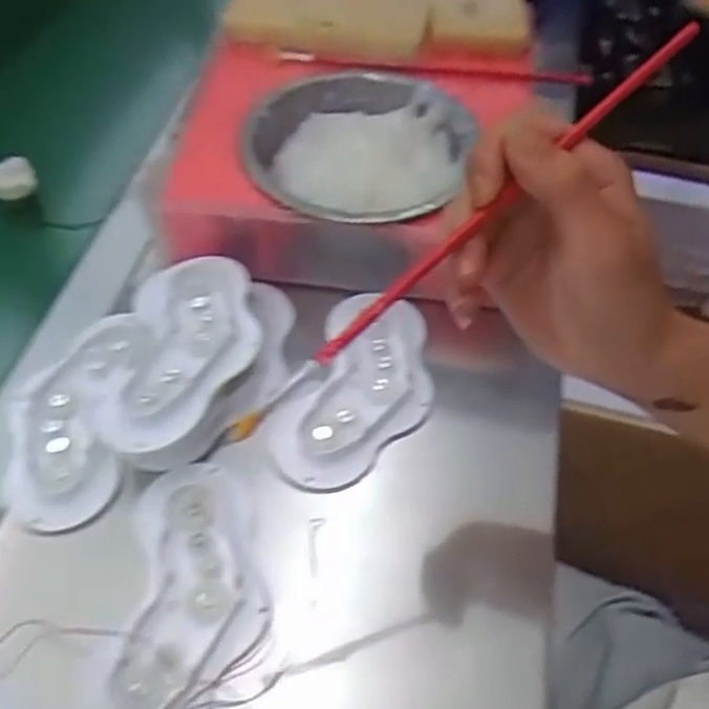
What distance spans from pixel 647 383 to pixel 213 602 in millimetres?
234

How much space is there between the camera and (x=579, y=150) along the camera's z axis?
29.6 centimetres

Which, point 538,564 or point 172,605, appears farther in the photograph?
point 538,564

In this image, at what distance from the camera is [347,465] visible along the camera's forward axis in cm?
43.7

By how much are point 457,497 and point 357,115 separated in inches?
11.62

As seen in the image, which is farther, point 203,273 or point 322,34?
point 322,34

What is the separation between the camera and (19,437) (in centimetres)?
43.4

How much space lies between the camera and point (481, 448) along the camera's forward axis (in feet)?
1.866

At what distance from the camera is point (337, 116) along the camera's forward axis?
0.554 m

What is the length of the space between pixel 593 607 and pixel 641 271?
14.21 inches

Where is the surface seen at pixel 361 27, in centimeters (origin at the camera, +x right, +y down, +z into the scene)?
(0.5, -25.2, 58.3)

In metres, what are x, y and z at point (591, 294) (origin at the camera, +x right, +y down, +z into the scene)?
(0.089, -0.023, 0.284)

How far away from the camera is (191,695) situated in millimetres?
350

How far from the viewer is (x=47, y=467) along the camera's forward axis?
1.385ft

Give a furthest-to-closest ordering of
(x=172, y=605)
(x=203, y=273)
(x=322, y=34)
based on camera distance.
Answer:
(x=322, y=34) → (x=203, y=273) → (x=172, y=605)

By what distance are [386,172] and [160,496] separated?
0.924 feet

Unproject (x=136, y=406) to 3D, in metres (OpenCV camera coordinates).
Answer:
(-0.117, 0.028, 0.407)

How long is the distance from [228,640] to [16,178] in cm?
37.1

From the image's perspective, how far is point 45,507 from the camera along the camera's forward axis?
41.1 centimetres

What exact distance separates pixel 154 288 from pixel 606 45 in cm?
83.6

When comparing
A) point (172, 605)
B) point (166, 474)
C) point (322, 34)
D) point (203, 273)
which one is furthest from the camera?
point (322, 34)

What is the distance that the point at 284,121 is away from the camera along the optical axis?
1.773 feet

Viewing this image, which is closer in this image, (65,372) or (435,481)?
(65,372)
